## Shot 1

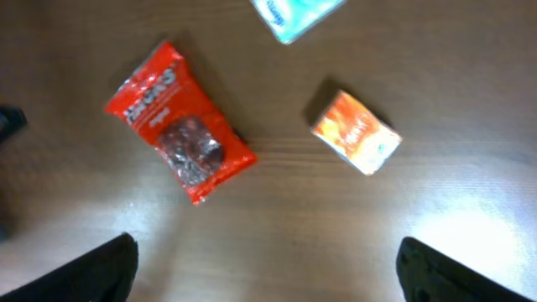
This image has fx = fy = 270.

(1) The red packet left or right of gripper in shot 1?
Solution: left
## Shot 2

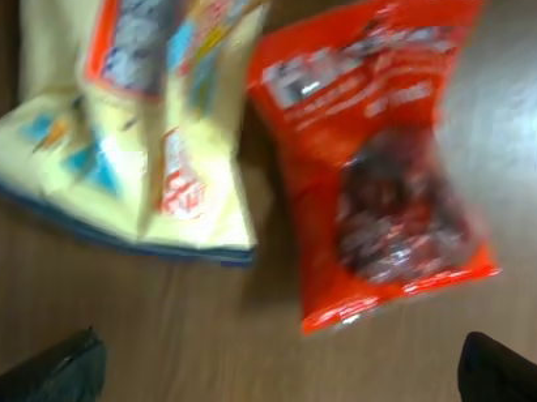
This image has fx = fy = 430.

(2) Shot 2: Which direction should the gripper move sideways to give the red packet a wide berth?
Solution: left
